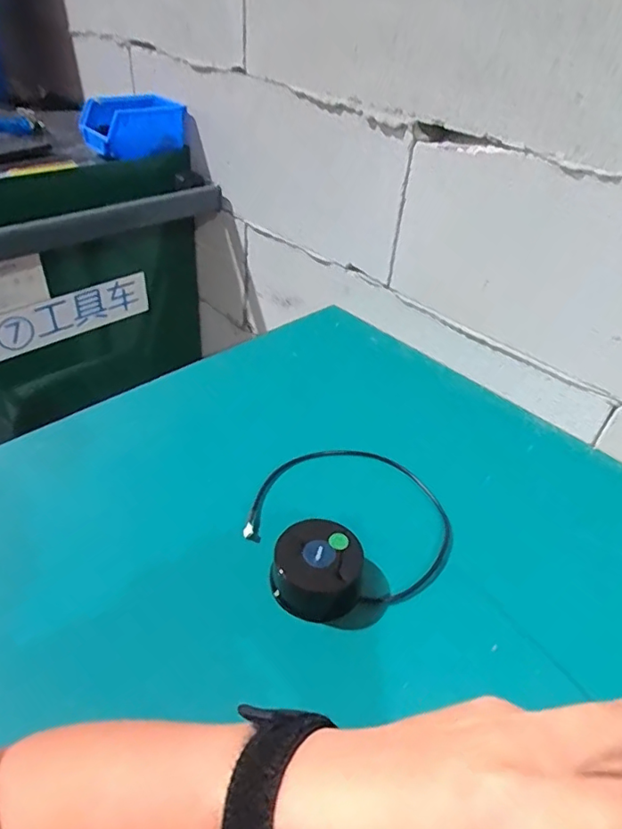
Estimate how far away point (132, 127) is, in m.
0.761
